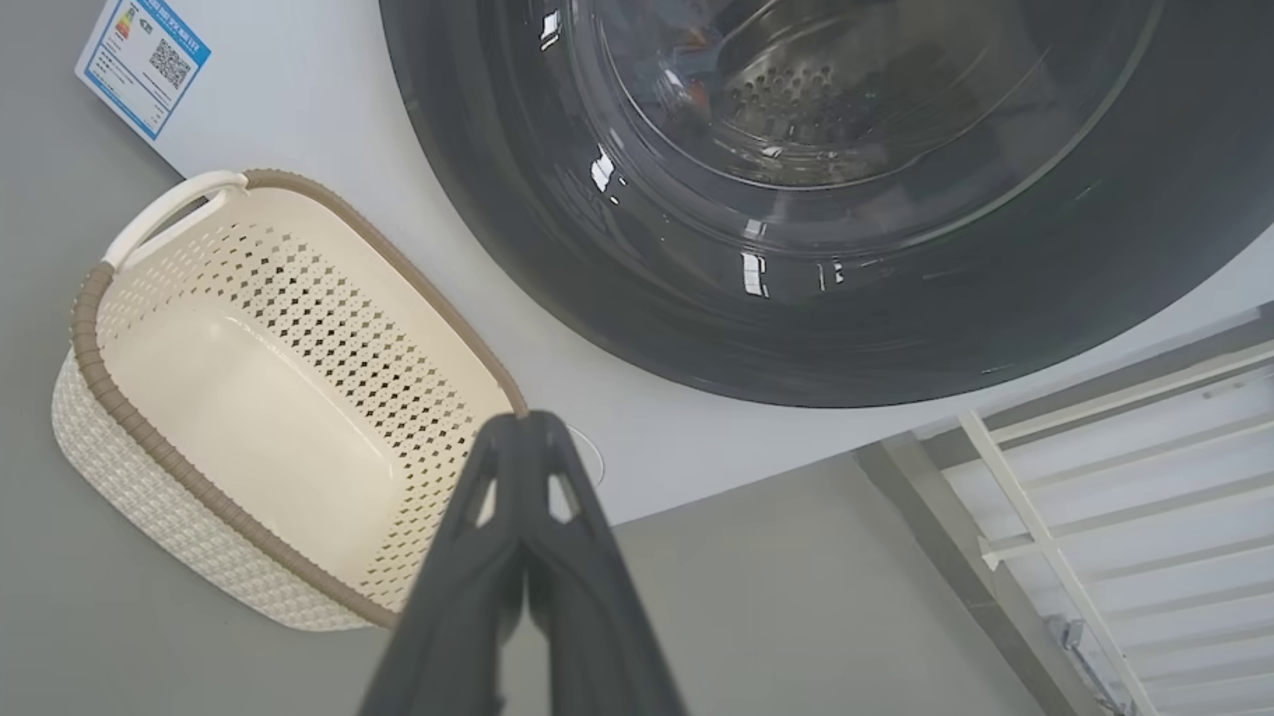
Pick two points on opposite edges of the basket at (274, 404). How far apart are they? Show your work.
True size ≈ 23.6 cm
Opposite edges: (164, 548), (393, 249)
Size in pixels = √((393 − 164)² + (548 − 249)²) = 377 px
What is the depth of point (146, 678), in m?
0.379
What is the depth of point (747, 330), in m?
0.421
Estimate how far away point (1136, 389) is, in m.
1.198
